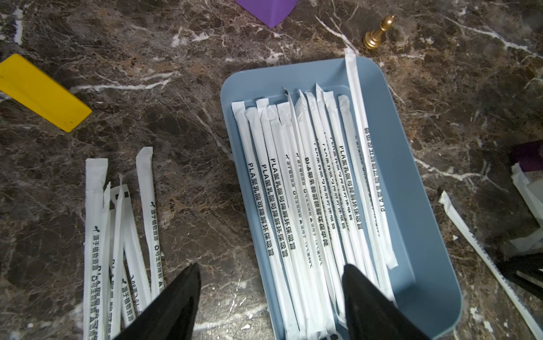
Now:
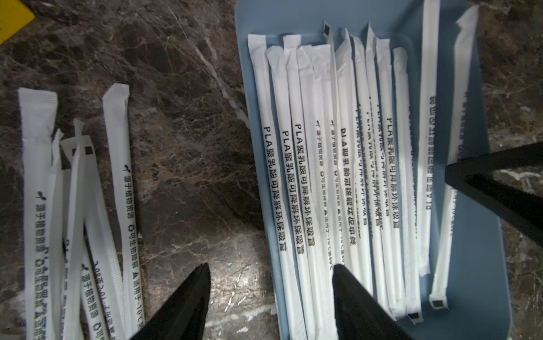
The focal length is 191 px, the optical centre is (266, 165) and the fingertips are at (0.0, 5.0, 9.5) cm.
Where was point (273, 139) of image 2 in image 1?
[255, 172]
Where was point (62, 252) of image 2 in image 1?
[109, 268]
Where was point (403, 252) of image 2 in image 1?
[370, 249]
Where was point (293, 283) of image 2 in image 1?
[282, 282]
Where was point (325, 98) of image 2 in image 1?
[290, 138]
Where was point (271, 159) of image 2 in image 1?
[255, 186]
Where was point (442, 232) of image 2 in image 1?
[398, 228]
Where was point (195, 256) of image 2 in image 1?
[204, 267]
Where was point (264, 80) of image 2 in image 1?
[246, 131]
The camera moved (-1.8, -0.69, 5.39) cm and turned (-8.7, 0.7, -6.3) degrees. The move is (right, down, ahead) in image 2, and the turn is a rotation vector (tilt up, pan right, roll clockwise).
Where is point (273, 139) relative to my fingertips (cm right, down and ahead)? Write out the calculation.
In image 1: (255, 172)
Lens distortion: small
Without the rotation = (255, 172) rotated by (8.7, -0.7, 6.3) degrees = (253, 142)
Parallax in x = 253 - 273 = -20 px
Pixels from centre = 253 - 266 = -13 px
Depth = (focal length * move right - pixels from centre * move ahead) / parallax = (191 * (-1.8) - (-13) * 5.39) / (-20) = (-343.8 - (-70.07)) / (-20) = -273.73 / (-20) = 13.7 cm
Right of the camera: about 0.5 cm
Down from the camera: about -1.7 cm
Offset = (right, down, depth) - fingertips = (0.5, -1.7, 13.7) - (0.0, 5.0, 9.5) = (0.5, -6.7, 4.2) cm
Is that point where the fingertips would close? no
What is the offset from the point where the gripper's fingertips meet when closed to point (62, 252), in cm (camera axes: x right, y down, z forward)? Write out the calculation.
In image 1: (109, 268)
Lens distortion: small
Without the rotation = (109, 268) rotated by (8.7, -0.7, 6.3) degrees = (106, 217)
Parallax in x = 106 - 62 = 44 px
Pixels from centre = 106 - 266 = -160 px
Depth = (focal length * move right - pixels from centre * move ahead) / parallax = (191 * (-1.8) - (-160) * 5.39) / 44 = (-343.8 - (-862.4)) / 44 = 518.6 / 44 = 11.8 cm
Right of the camera: about -12.7 cm
Down from the camera: about 5.1 cm
Offset = (right, down, depth) - fingertips = (-12.7, 5.1, 11.8) - (0.0, 5.0, 9.5) = (-12.7, 0.1, 2.3) cm
Is that point where the fingertips would close? no
